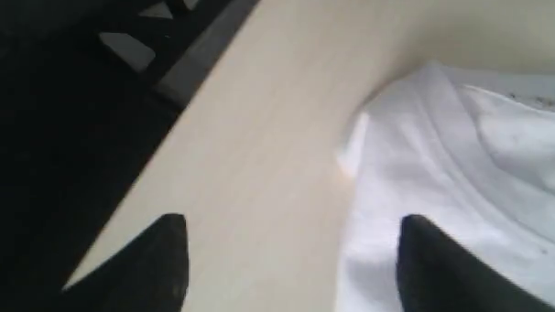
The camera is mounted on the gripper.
Query: Is the white T-shirt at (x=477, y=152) rightward of where the gripper currently is? (yes/no)
Result: yes
Query: How far must the jaws travel forward to reach the level of the white T-shirt? A rough figure will do.
Result: That'd be 7 cm.
